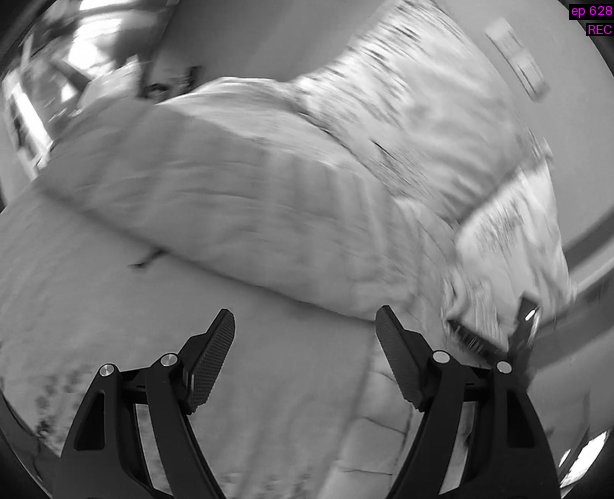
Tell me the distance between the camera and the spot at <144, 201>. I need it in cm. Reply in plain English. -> The z-distance from the camera to the spot at <144, 201> is 12.9 cm.
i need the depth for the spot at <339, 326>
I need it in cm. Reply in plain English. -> Seen from the camera, the spot at <339, 326> lies at a depth of 19.2 cm.
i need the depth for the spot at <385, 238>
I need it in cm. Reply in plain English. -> Along the camera's viewing axis, the spot at <385, 238> is 24.6 cm out.
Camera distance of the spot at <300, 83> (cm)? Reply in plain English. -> From where the picture was taken, the spot at <300, 83> is about 36.3 cm away.
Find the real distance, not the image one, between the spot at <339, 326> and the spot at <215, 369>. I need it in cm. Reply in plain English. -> The spot at <339, 326> and the spot at <215, 369> are 13.0 cm apart.
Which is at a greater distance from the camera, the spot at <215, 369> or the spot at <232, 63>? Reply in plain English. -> Seen from the camera, of the spot at <215, 369> and the spot at <232, 63> the further one is the spot at <232, 63>.
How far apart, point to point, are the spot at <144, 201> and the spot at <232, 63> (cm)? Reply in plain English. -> In the real scene, the spot at <144, 201> and the spot at <232, 63> are separated by 56.1 cm, point to point.
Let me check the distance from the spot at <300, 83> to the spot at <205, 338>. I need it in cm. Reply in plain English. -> A straight line from the spot at <300, 83> to the spot at <205, 338> would be 44.6 cm long.
